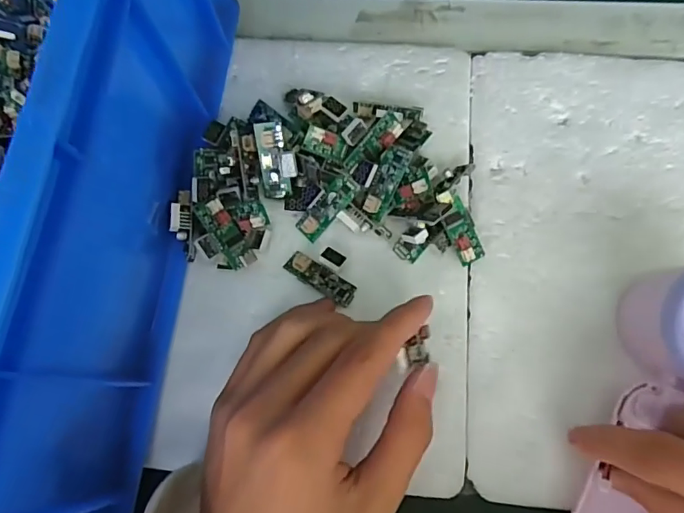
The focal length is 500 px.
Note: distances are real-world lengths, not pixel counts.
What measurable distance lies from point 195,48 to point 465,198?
0.17 meters

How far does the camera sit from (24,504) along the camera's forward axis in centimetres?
16.6

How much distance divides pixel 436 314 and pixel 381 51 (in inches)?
6.32

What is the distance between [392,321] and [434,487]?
0.289 ft

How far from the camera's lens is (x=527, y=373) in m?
0.25

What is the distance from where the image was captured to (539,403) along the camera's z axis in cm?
24.5

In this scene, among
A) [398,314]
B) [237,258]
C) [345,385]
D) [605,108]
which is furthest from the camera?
[605,108]

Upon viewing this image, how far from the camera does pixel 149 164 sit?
223 millimetres

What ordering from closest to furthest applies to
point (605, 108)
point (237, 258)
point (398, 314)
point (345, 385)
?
point (345, 385) → point (398, 314) → point (237, 258) → point (605, 108)

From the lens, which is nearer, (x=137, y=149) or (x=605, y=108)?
(x=137, y=149)

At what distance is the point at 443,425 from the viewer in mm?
244

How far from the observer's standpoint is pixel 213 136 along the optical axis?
0.27 m

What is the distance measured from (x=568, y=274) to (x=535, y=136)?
0.08 m

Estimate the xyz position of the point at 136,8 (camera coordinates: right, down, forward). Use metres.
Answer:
(-0.083, -0.101, 0.201)

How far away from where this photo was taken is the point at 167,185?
0.24 meters

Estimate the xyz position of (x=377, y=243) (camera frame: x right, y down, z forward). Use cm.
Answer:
(1.9, -0.7, 26.8)

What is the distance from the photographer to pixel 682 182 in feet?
0.90

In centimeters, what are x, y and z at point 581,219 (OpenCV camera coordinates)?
(12.9, -2.0, 27.1)

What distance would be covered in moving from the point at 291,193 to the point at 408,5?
6.28 inches

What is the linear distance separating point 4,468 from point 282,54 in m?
0.25

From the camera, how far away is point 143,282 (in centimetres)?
23.6

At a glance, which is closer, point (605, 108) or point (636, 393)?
point (636, 393)

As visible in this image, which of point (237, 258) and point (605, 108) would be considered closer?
point (237, 258)
